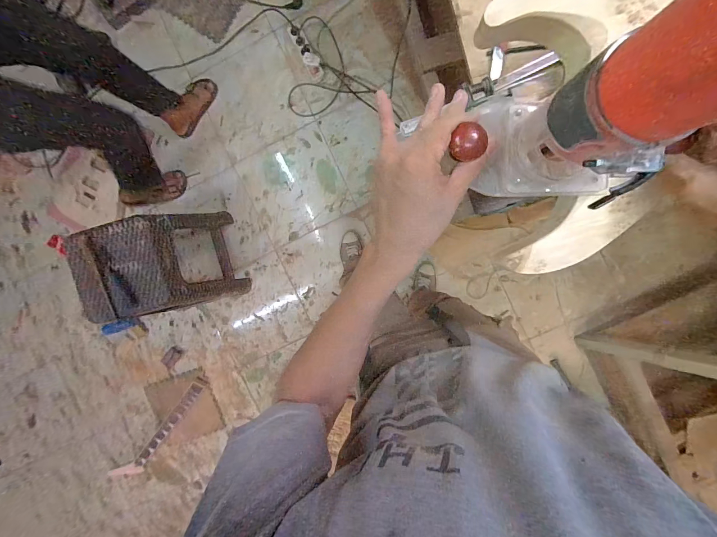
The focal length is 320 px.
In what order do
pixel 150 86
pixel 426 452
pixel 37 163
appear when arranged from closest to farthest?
pixel 426 452 < pixel 150 86 < pixel 37 163

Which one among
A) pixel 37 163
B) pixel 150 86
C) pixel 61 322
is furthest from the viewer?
pixel 61 322

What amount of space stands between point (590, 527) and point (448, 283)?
45.21 inches

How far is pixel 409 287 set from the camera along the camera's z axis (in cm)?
131.5

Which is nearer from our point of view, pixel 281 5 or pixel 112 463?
pixel 281 5

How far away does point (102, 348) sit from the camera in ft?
4.717

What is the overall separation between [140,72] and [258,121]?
0.405 metres

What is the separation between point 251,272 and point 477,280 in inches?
37.40

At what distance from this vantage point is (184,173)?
4.318ft

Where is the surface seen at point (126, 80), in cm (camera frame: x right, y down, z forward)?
(-78.2, -63.4, 106.3)

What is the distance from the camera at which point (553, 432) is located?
27.0 cm

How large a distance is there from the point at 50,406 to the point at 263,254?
1.282 metres

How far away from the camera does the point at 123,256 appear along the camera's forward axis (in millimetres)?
913

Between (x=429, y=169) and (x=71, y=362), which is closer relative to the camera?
(x=429, y=169)

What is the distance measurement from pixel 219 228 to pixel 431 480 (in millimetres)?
1226

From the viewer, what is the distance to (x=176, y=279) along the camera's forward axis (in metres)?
0.991

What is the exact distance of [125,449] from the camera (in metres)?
1.488

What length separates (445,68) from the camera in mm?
1026

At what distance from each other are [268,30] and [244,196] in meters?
0.643

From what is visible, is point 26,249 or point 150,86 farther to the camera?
point 26,249

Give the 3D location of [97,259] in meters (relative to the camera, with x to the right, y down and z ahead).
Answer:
(-0.747, -0.025, 0.902)

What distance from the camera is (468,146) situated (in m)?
0.279

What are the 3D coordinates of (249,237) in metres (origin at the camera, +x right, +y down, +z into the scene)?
(-0.463, -0.132, 1.334)
